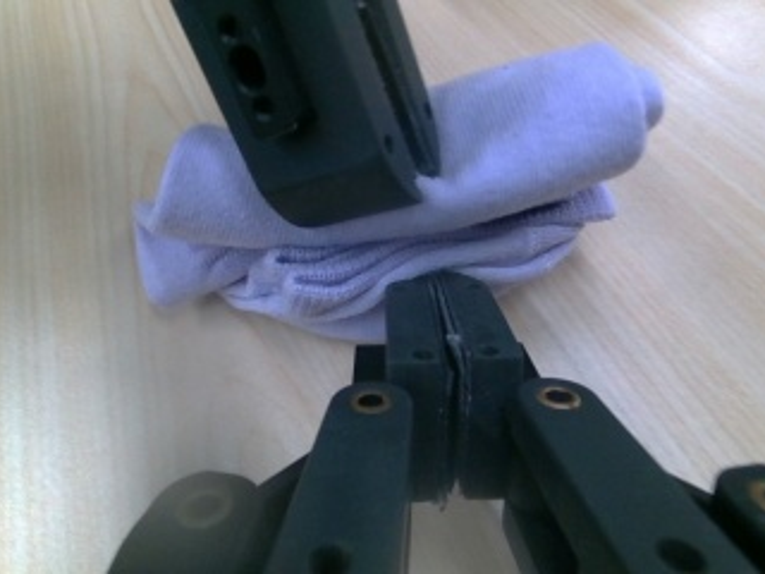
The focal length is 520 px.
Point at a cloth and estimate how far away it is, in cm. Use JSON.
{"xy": [546, 118], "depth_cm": 8.4}
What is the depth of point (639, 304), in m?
0.113
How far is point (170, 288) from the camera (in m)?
0.113
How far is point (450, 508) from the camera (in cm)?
9.3
